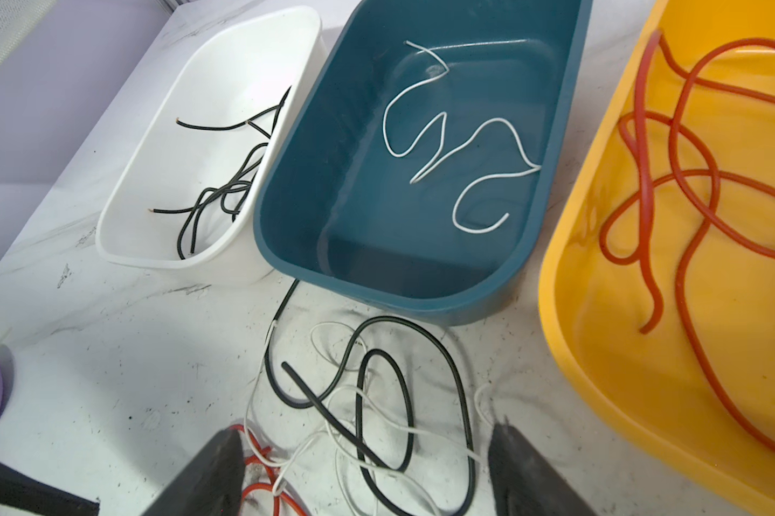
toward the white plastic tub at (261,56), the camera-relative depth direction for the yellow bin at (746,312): farther
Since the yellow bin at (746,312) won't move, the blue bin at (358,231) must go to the right in the image to meet it.
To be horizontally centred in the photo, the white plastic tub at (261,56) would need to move right.
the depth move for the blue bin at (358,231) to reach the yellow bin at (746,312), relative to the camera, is closer
